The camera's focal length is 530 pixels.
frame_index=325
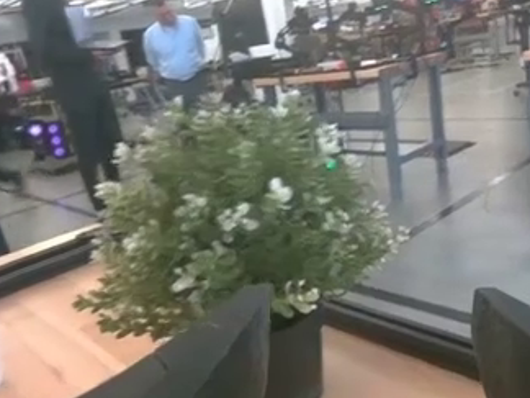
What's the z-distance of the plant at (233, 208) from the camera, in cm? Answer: Its depth is about 30.3 centimeters.
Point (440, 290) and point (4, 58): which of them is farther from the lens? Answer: Point (4, 58) sits farther back.
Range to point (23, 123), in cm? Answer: Roughly 445.4 centimeters.
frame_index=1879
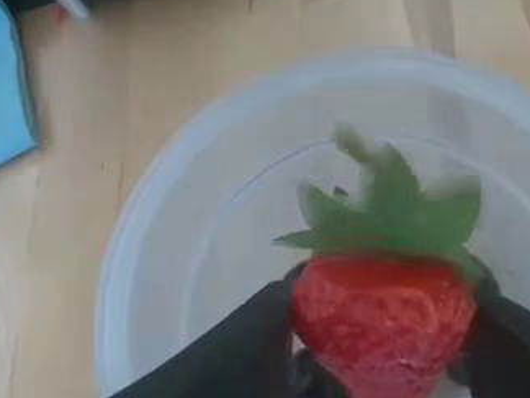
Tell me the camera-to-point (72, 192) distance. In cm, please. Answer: It's 26.6 centimeters away.
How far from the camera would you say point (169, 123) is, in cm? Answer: 26.4 centimeters, roughly.
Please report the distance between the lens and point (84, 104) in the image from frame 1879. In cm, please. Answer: Roughly 29.2 centimeters from the viewpoint.
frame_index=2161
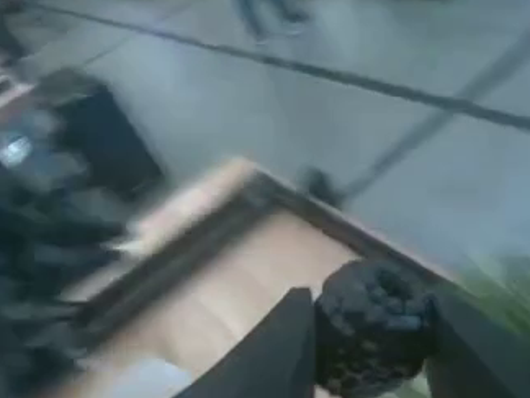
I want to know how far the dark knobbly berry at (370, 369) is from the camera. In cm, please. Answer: Looks like 8.9 centimeters.
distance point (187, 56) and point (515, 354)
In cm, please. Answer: Roughly 420.4 centimeters.
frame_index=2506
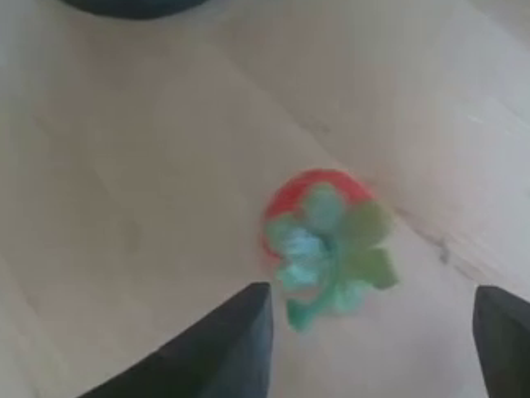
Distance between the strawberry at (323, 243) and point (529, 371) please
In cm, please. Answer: Around 5.4 centimeters, point to point.
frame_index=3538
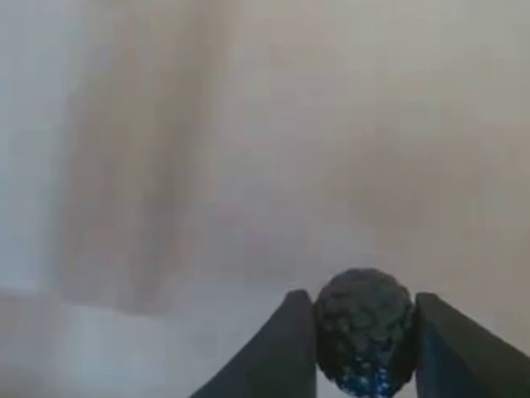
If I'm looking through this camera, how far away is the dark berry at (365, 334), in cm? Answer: Estimated at 9.1 centimeters.
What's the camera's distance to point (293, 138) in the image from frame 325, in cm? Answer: Its depth is about 32.3 centimeters.
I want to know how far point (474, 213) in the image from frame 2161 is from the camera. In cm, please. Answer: Maybe 173.9 centimeters.
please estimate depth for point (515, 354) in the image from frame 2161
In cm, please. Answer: 7.2 centimeters.
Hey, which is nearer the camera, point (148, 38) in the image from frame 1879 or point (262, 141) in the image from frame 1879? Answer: Point (262, 141) in the image from frame 1879 is closer.
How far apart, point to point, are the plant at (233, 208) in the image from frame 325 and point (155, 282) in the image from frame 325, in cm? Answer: Best guess: 6.2 centimeters.
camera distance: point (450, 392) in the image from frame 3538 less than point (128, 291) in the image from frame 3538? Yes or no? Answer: Yes.
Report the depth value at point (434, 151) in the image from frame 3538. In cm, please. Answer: About 11.0 centimeters.
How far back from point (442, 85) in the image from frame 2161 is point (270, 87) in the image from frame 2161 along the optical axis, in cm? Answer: 72.0 centimeters farther.
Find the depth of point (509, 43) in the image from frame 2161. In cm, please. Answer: Point (509, 43) in the image from frame 2161 sits about 249.4 centimeters away.
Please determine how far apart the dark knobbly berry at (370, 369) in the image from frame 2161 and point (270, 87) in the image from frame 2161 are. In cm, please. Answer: Just about 315.0 centimeters.
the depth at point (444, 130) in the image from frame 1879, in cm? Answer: Roughly 13.1 centimeters from the viewpoint.
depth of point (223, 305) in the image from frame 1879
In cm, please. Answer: I'd say 15.0 centimeters.
